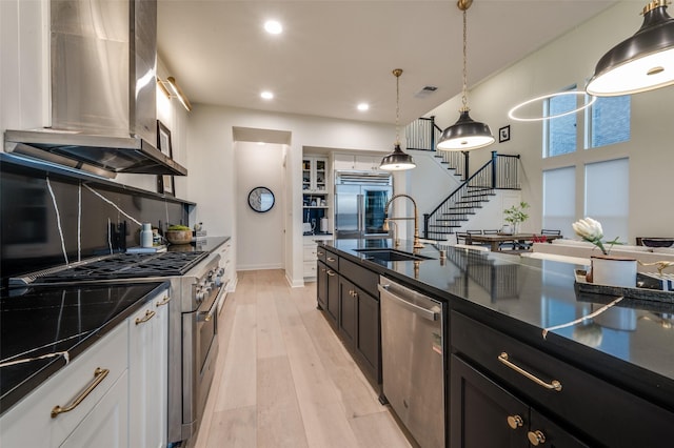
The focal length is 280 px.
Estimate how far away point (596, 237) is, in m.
1.082
